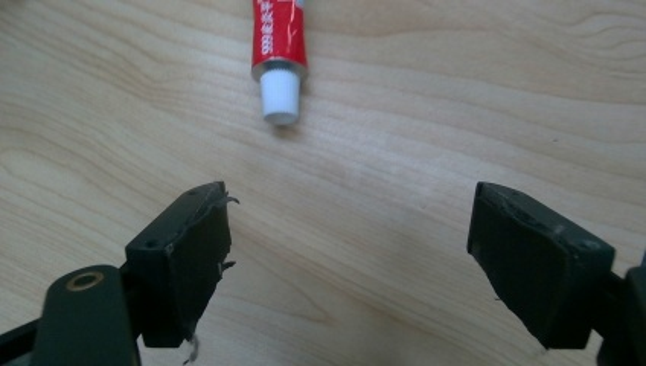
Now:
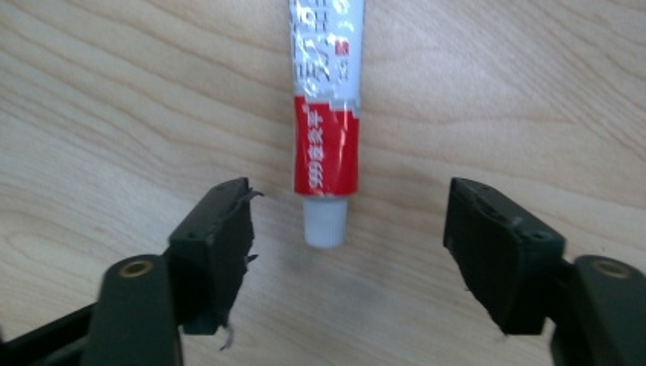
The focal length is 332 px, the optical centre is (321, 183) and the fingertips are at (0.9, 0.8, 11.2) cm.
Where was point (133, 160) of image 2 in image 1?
[124, 79]
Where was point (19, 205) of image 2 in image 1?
[16, 122]
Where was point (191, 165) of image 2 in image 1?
[171, 80]
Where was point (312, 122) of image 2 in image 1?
[265, 8]
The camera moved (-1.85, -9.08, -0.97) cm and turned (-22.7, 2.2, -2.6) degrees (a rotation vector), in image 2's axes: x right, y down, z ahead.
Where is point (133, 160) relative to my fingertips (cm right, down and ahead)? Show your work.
Match in image 1: (124, 79)
Lens distortion: small
Without the rotation = (124, 79) rotated by (22.7, -2.2, 2.6) degrees = (62, -116)
Shift in y = -116 − 160 = -276 px
Pixels from centre = -116 − 183 = -299 px
Depth = (focal length × move down − pixels from centre × move ahead) ÷ shift = (332 × (-9.08) − (-299) × (-0.97)) ÷ (-276) = (-3014.56 − 290.03) ÷ (-276) = -3304.59 ÷ (-276) = 12.0 cm
Right of the camera = (x − centre x) × depth ÷ focal length = (133 − 321) × 12.0 ÷ 332 = -6.8 cm
Down from the camera = (y − centre y) × depth ÷ focal length = (160 − 183) × 12.0 ÷ 332 = -0.8 cm
Offset = (right, down, depth) − fingertips = (-6.8, -0.8, 12.0) − (0.9, 0.8, 11.2) = (-7.7, -1.6, 0.8) cm
Between the fingers? no
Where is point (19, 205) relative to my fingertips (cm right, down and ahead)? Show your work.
Match in image 1: (16, 122)
Lens distortion: small
Without the rotation = (16, 122) rotated by (22.7, -2.2, 2.6) degrees = (-63, -59)
Shift in y = -59 − 205 = -264 px
Pixels from centre = -59 − 183 = -242 px
Depth = (focal length × move down − pixels from centre × move ahead) ÷ shift = (332 × (-9.08) − (-242) × (-0.97)) ÷ (-264) = (-3014.56 − 234.74) ÷ (-264) = -3249.3 ÷ (-264) = 12.3 cm
Right of the camera = (x − centre x) × depth ÷ focal length = (19 − 321) × 12.3 ÷ 332 = -11.2 cm
Down from the camera = (y − centre y) × depth ÷ focal length = (205 − 183) × 12.3 ÷ 332 = 0.8 cm
Offset = (right, down, depth) − fingertips = (-11.2, 0.8, 12.3) − (0.9, 0.8, 11.2) = (-12.1, 0.0, 1.1) cm
Between the fingers? no
